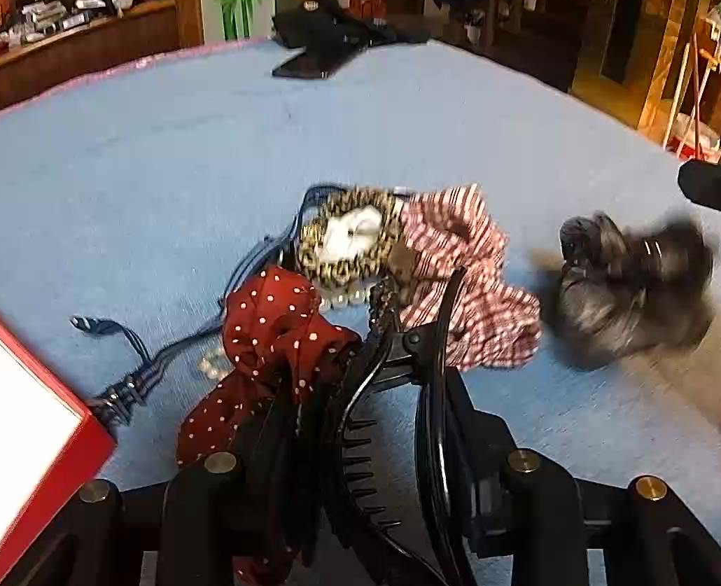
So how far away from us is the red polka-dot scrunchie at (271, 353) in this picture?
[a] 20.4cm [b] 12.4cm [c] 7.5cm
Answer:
[b]
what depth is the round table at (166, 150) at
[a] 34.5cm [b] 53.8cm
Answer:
[a]
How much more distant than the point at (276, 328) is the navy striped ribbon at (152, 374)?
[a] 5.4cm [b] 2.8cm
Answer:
[a]
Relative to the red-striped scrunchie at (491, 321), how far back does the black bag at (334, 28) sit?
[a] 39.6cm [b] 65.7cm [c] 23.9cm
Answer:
[a]
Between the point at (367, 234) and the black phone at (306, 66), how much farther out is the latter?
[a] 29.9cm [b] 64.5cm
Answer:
[a]
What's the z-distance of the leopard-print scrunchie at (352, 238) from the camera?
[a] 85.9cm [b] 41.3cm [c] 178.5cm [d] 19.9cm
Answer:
[d]
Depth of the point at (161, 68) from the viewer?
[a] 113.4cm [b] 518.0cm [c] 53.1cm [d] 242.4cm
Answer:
[c]
